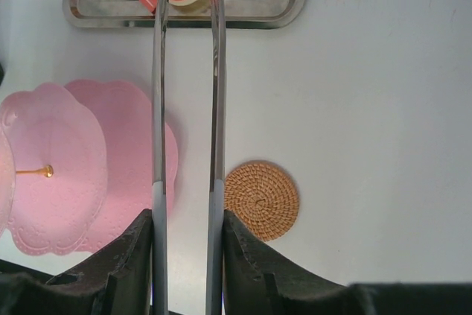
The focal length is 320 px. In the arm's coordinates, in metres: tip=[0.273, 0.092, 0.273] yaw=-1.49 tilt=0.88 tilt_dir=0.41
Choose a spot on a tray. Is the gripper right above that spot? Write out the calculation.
Tray: pixel (103, 14)
Spot straight below the gripper: (266, 178)
Offset right in the picture ≈ -0.240 m
Offset up in the picture ≈ 0.232 m
Picture right, in the arm's axes = (cos(yaw), sin(yaw)) = (cos(-1.49), sin(-1.49)) = (0.081, -0.997)
Picture up, in the arm's axes = (-sin(yaw), cos(yaw)) = (0.997, 0.081)
Move = offset right × picture right + offset up × picture up = -0.240 × (0.081, -0.997) + 0.232 × (0.997, 0.081) = (0.212, 0.258) m
New position = tip + move = (0.273, 0.092) + (0.212, 0.258) = (0.485, 0.350) m
Distance to move = √(0.212² + 0.258²) = 0.334 m
Lined up (within 0.02 m)? 0.334 ≥ 0.02, so no
